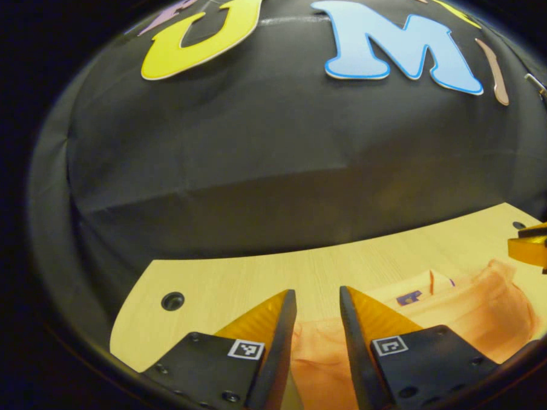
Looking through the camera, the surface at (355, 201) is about 0.33 m away.
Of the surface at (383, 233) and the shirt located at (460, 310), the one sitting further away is the surface at (383, 233).
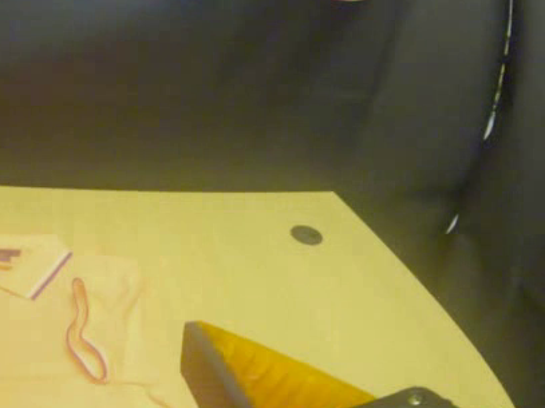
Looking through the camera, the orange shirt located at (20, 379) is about 0.31 m away.
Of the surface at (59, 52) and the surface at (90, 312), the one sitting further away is the surface at (59, 52).
